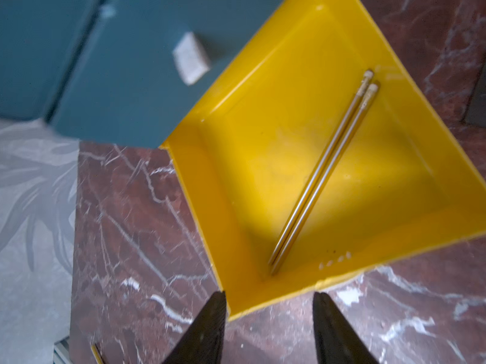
gripper move toward the pulled-out yellow drawer at (x=267, y=164) - 0.3 centimeters to the left, 0.7 centimeters up, 14.0 centimeters forward.
